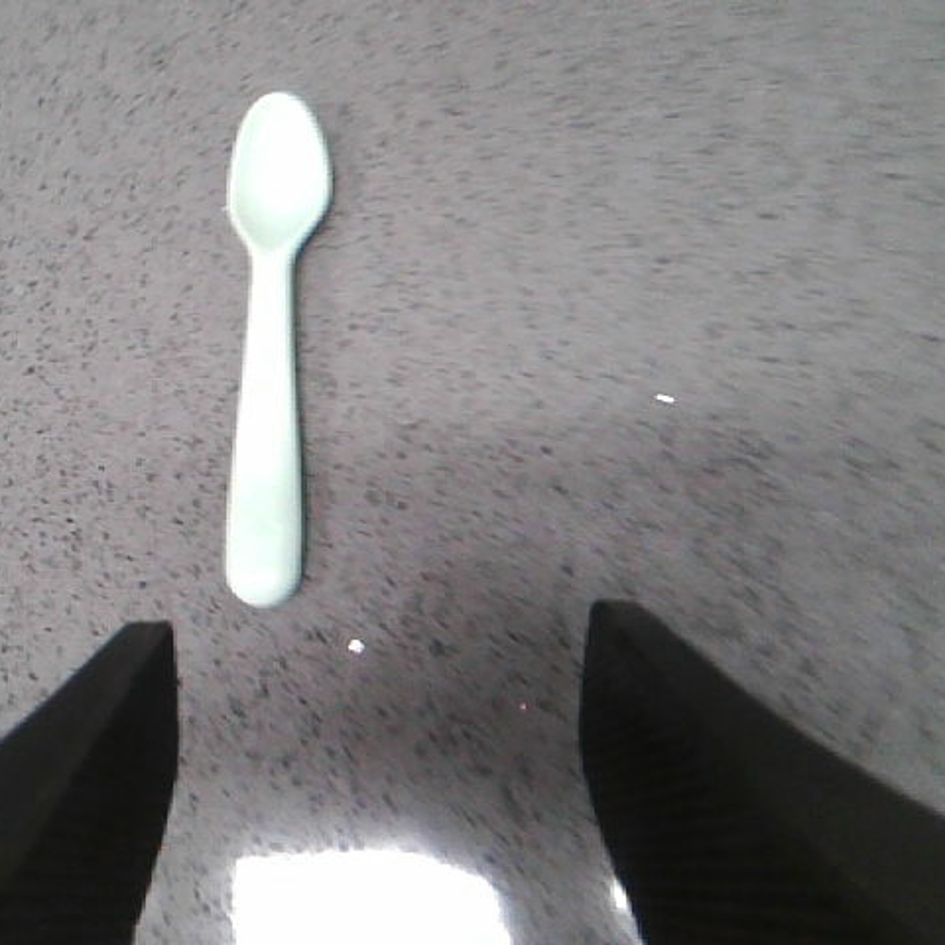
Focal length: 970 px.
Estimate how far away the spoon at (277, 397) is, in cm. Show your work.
Actual size: about 16.2 cm
Endpoints: (275, 605), (280, 93)
Apparent size = sqrt((280 - 275)^2 + (605 - 93)^2) = 512 px
Distance from the camera = focal length * actual size / apparent size = 970 * 16.2 / 512 = 30.7 cm
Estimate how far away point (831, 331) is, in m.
0.275
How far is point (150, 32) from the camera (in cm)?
34.8
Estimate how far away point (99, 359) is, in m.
0.311
